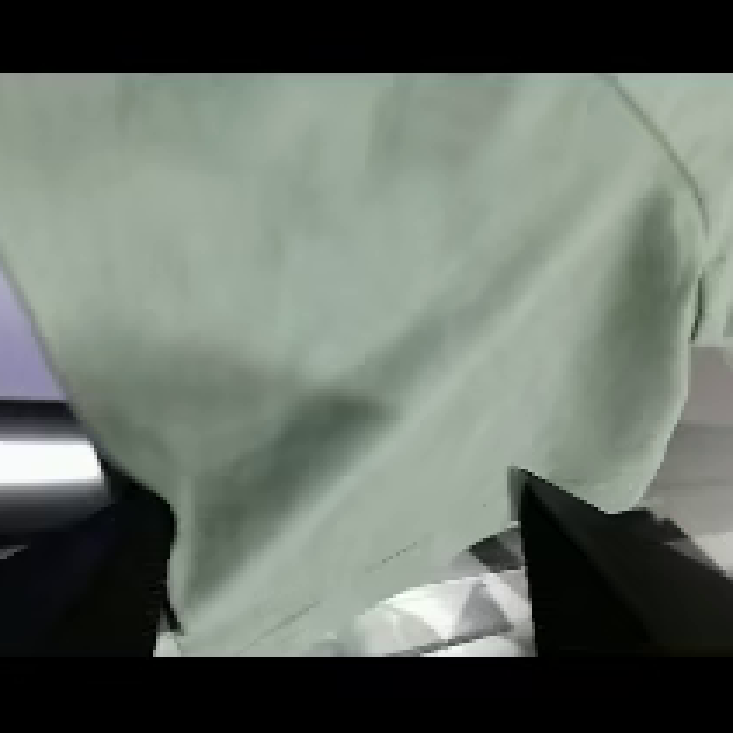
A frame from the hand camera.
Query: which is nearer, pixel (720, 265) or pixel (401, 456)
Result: pixel (401, 456)
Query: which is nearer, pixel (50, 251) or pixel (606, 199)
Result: pixel (50, 251)
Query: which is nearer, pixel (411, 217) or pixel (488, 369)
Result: pixel (411, 217)
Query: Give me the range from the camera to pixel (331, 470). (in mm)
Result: 227 mm
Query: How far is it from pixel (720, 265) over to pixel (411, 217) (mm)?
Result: 141 mm
